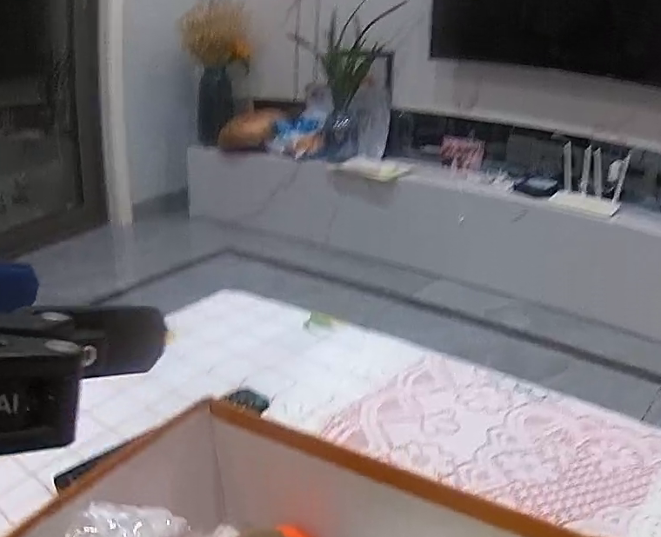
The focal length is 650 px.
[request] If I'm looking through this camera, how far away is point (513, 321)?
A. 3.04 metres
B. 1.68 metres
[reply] B. 1.68 metres
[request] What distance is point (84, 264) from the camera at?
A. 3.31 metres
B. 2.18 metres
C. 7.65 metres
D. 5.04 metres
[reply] B. 2.18 metres
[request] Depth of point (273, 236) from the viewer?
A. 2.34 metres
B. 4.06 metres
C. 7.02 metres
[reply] A. 2.34 metres
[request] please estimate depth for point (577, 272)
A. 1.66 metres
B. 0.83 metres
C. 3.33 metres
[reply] A. 1.66 metres
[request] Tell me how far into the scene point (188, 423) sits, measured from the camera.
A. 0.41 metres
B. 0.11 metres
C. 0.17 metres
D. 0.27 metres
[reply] A. 0.41 metres
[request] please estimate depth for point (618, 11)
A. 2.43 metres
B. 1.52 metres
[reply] B. 1.52 metres
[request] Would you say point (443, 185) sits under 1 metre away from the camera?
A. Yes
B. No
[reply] B. No
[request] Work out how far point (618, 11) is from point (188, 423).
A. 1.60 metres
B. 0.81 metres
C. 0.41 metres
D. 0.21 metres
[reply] A. 1.60 metres
